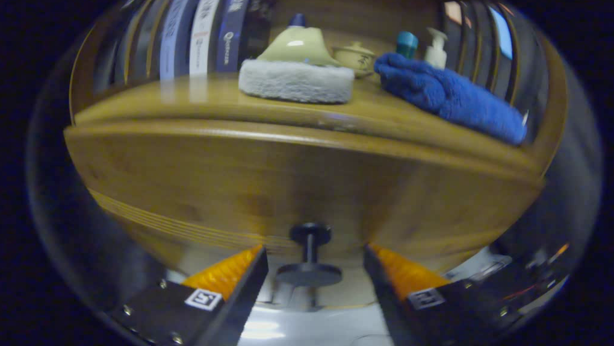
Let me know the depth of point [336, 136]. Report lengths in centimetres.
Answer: About 9.4cm
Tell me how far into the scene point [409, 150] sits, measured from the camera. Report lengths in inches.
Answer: About 3.7in
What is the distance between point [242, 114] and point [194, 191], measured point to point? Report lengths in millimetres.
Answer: About 64mm
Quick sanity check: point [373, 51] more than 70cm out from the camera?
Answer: No
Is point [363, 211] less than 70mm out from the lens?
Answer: No
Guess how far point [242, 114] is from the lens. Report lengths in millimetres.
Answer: About 92mm
